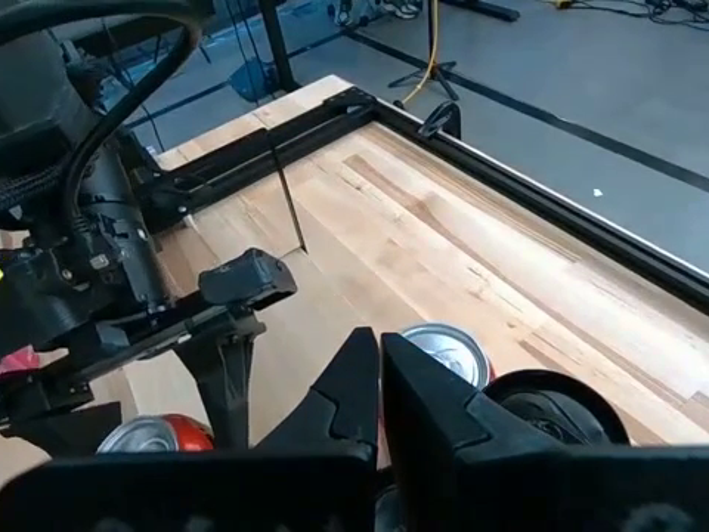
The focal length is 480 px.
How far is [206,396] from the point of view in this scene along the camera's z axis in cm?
23.3

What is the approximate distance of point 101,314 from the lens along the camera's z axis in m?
0.219

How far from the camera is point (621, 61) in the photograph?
244.6 centimetres

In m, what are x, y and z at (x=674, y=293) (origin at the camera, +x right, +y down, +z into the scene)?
(0.288, 0.025, 0.435)

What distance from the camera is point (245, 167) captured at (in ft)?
2.203

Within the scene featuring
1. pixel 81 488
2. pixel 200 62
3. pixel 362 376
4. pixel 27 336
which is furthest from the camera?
pixel 200 62

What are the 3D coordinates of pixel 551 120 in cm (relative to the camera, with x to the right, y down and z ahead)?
(89.2, -66.0, 218.5)

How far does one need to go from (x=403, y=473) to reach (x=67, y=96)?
0.646 feet

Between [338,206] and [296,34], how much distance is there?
3.118m

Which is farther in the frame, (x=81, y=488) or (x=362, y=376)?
(x=362, y=376)

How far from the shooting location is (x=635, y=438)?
0.358 m

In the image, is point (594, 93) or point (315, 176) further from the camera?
point (594, 93)

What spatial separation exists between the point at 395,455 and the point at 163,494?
61 mm

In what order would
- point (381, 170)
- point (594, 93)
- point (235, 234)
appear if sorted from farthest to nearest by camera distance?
point (594, 93)
point (381, 170)
point (235, 234)

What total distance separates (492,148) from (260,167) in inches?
64.98

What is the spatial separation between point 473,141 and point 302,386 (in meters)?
1.989

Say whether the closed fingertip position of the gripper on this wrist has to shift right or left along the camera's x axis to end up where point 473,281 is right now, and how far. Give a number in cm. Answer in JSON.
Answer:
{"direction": "right", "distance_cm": 11.0}

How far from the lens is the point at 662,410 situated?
0.368m

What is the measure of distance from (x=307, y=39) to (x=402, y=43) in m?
0.701

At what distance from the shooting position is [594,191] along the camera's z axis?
1.814 m

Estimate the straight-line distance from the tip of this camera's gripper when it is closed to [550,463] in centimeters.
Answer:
7.2

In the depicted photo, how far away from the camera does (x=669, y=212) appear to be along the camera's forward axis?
1683 millimetres

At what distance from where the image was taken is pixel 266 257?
23.1cm

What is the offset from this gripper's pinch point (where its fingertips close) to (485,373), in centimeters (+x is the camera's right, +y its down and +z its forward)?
(5.4, 3.2, 12.0)

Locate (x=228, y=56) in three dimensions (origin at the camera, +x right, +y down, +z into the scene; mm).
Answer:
(-866, -1431, 3245)

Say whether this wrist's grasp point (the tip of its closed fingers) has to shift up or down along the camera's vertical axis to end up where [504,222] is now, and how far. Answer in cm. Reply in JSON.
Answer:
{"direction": "up", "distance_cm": 6.7}

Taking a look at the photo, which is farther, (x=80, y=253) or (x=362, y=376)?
(x=80, y=253)
